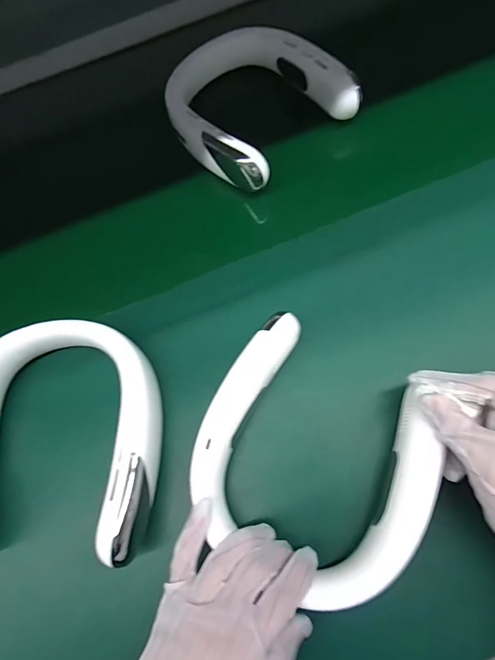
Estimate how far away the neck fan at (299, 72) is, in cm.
46.0
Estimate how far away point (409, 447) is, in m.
0.279
